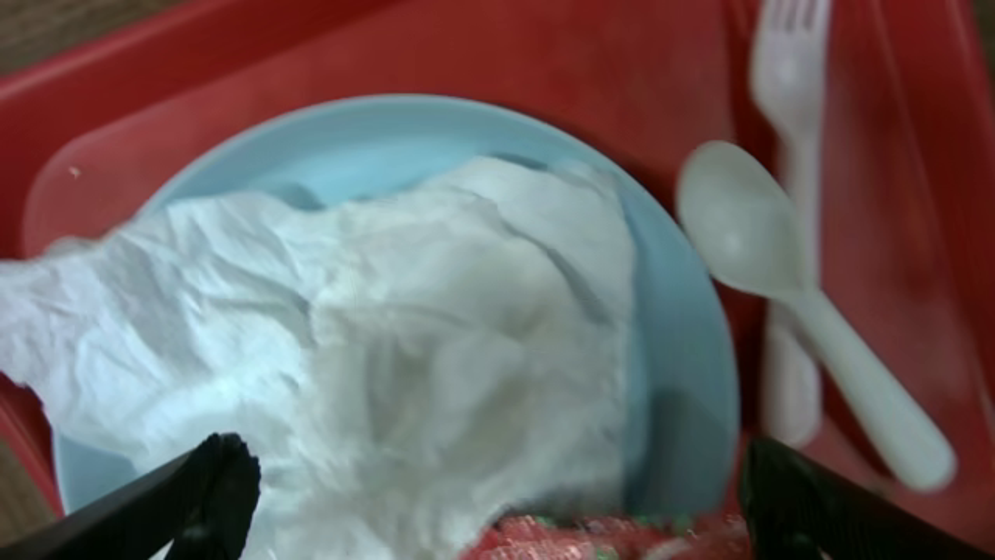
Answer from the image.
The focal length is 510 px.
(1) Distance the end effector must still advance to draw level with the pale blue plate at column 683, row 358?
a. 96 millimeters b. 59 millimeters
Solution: b
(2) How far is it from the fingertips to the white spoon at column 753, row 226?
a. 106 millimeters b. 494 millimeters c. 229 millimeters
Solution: a
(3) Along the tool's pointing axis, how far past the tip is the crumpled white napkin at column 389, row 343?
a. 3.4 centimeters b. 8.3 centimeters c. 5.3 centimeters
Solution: c
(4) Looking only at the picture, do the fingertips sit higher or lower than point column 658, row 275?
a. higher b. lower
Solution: b
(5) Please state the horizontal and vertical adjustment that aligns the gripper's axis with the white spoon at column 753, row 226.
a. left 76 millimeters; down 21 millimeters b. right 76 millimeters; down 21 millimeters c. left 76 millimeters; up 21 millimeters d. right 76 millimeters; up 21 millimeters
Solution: d
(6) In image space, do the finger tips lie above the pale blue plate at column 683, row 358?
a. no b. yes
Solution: a
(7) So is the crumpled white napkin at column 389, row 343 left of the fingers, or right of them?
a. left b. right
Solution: a
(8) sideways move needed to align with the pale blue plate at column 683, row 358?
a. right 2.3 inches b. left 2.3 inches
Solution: a
